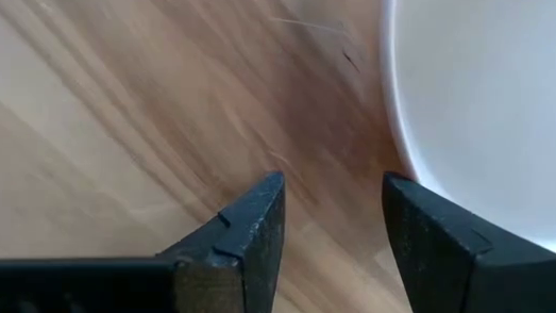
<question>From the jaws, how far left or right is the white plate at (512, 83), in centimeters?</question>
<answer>6.2 centimeters to the right</answer>
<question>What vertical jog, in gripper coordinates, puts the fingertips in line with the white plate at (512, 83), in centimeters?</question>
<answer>2.8 centimeters up</answer>
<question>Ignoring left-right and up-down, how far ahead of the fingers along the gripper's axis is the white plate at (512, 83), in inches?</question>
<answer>around 0.9 inches</answer>
